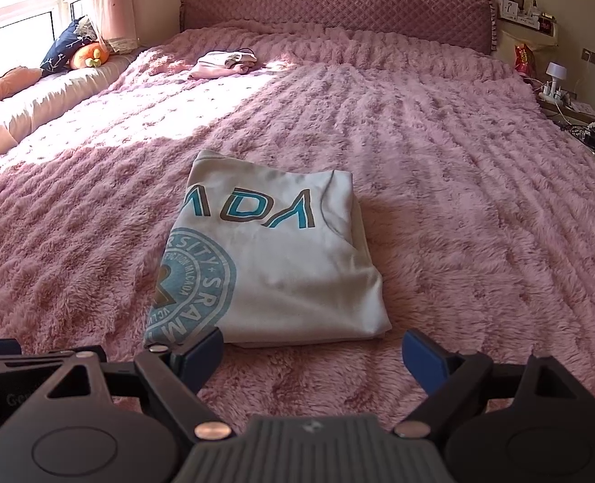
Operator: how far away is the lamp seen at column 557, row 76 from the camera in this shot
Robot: Around 110 centimeters.
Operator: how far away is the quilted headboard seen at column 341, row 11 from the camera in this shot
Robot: Around 170 centimeters.
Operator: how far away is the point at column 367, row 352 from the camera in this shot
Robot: Around 26 centimeters.
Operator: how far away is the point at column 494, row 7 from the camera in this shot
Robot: Around 144 centimeters.
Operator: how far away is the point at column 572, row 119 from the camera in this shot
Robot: Around 108 centimeters.
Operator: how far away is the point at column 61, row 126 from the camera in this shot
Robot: Around 90 centimeters.
